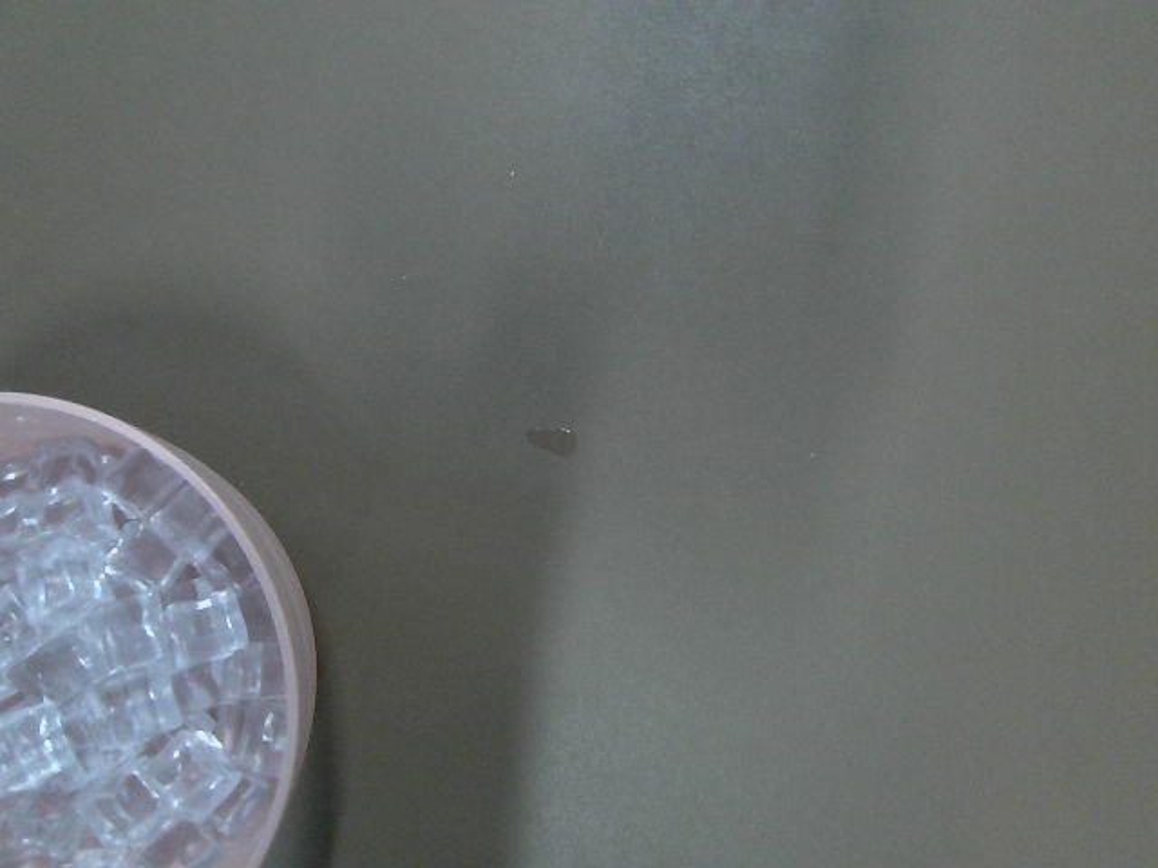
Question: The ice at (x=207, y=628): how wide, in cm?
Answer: About 2.6 cm across.

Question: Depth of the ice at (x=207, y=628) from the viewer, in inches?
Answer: 12.0 in from the camera.

